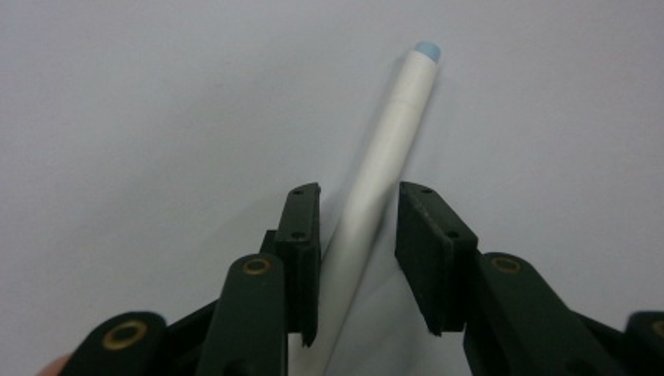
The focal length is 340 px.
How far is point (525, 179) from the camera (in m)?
0.118
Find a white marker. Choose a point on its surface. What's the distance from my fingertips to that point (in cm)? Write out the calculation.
Where the fingertips would meet: at (361, 210), depth ≈ 11.4 cm
White marker: at (350, 249), depth ≈ 10.2 cm
Forward = object depth − fingertip depth = 10.2 − 11.4 = -1.2 cm
Right of the fingertips ≈ -0.4 cm
Down from the fingertips ≈ 1.1 cm
Distance = √(forward² + right² + down²) = √((-1.2)² + (-0.4)² + 1.1²) = 1.7 cm
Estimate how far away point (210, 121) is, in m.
0.127
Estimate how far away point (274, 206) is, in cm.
11.6
